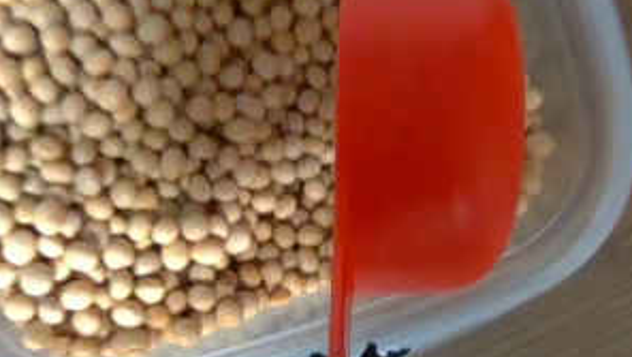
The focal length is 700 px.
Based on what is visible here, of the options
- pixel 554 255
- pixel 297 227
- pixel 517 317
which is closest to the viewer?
pixel 554 255

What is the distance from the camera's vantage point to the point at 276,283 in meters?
0.170

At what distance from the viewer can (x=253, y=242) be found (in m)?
0.169

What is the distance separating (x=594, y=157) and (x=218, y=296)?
92 mm

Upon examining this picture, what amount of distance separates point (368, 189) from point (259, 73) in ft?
0.259

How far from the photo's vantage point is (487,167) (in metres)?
0.103

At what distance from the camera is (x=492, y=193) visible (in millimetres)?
104

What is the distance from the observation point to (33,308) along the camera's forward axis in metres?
0.149

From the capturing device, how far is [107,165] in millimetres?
159

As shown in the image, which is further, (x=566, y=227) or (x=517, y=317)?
(x=517, y=317)

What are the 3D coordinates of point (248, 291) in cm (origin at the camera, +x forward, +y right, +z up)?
(16.8, -1.6, -2.7)

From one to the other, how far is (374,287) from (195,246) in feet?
0.215

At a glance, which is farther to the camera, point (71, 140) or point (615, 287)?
point (615, 287)

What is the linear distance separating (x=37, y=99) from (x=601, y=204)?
0.415 ft

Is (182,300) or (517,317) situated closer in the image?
(182,300)

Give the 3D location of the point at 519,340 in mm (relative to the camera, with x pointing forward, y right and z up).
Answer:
(223, 66, -53)

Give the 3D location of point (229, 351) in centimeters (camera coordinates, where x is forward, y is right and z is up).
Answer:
(15.2, -1.9, -3.8)

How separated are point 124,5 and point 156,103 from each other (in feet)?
0.079

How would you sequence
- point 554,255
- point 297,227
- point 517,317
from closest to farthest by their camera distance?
point 554,255 → point 297,227 → point 517,317

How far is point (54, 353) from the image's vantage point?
0.149 metres

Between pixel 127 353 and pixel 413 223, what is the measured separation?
8.1cm

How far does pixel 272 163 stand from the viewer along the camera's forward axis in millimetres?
171

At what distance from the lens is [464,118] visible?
101mm
